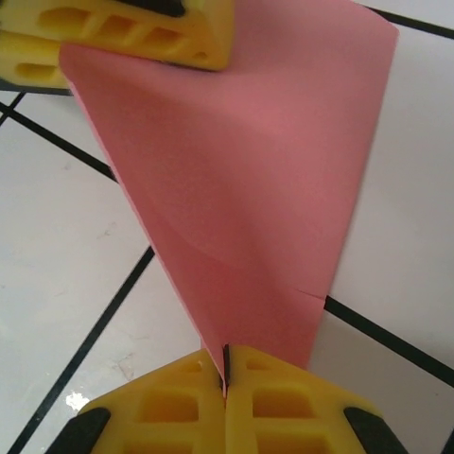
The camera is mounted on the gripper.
end-effector offset to the paper at [239, 161]: right by 0 cm, up by 4 cm and forward by 5 cm
